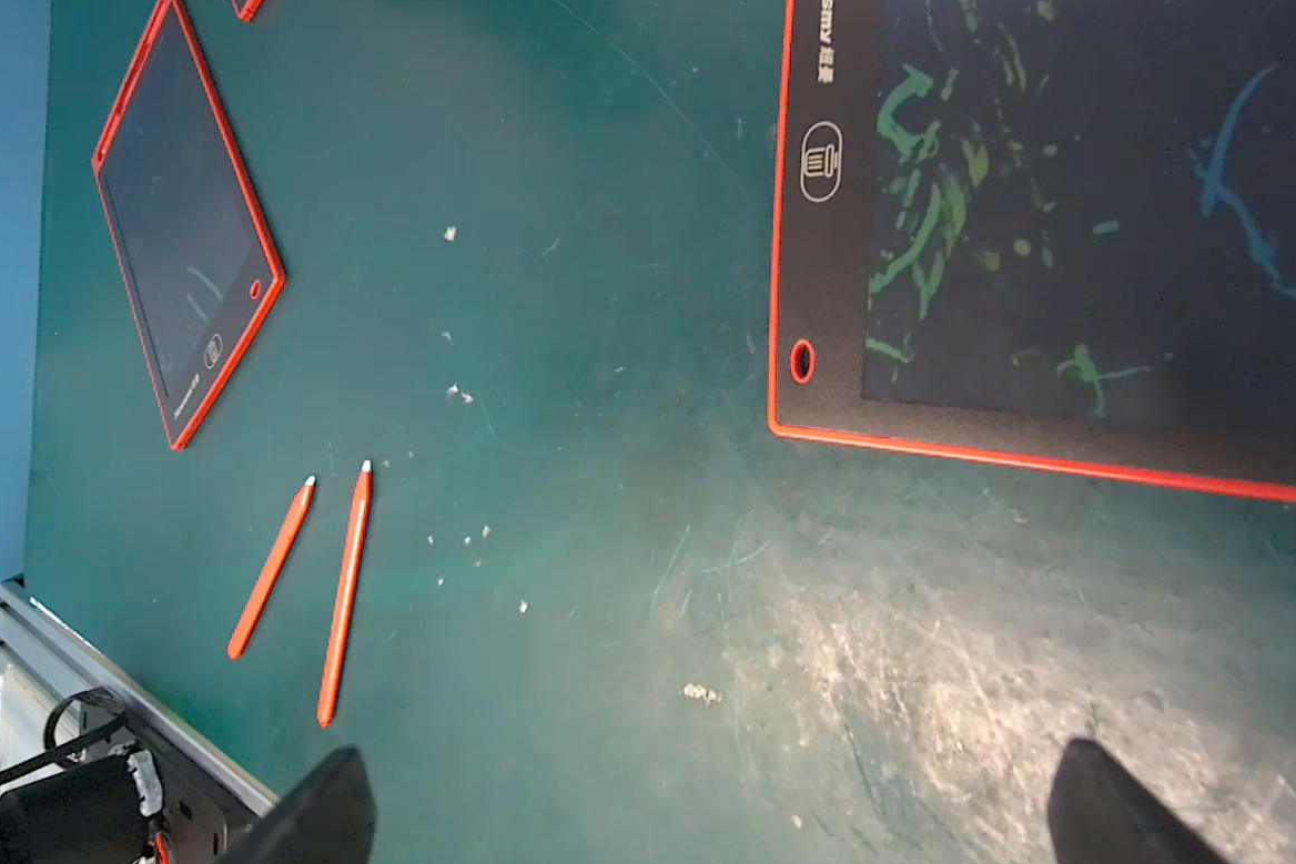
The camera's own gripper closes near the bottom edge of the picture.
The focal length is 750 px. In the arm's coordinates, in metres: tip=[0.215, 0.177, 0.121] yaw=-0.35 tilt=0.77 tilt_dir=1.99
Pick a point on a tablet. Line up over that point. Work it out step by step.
Tablet: pixel (1266, 163)
Going straight down, the gripper lands at: (967, 621)
Gap right in the image ≈ 0.062 m
Gap up in the image ≈ 0.097 m
Image right, in the arm's axes = (cos(yaw), sin(yaw)) = (cos(-0.35), sin(-0.35)) = (0.939, -0.343)
Image up, in the arm's axes = (-sin(yaw), cos(yaw)) = (0.343, 0.939)
Move = gap right · image right + gap up · image up = 0.062 · (0.939, -0.343) + 0.097 · (0.343, 0.939) = (0.091, 0.070) m
Goal = tip + move = (0.215, 0.177) + (0.091, 0.070) = (0.306, 0.247) m
Length of the move = √(0.091² + 0.070²) = 0.115 m
Lined up before moving (within 0.02 m)? 0.115 ≥ 0.02, so no
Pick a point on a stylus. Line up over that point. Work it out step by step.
Stylus: pixel (297, 510)
Going straight down, the gripper lands at: (967, 621)
Gap right in the image ≈ -0.310 m
Gap up in the image ≈ 0.006 m
Image right, in the arm's axes = (cos(yaw), sin(yaw)) = (cos(-0.35), sin(-0.35)) = (0.939, -0.343)
Image up, in the arm's axes = (-sin(yaw), cos(yaw)) = (0.343, 0.939)
Move = gap right · image right + gap up · image up = -0.310 · (0.939, -0.343) + 0.006 · (0.343, 0.939) = (-0.289, 0.112) m
Goal = tip + move = (0.215, 0.177) + (-0.289, 0.112) = (-0.074, 0.289) m
Length of the move = √((-0.289)² + 0.112²) = 0.310 m
Lined up before moving (within 0.02 m)? 0.310 ≥ 0.02, so no
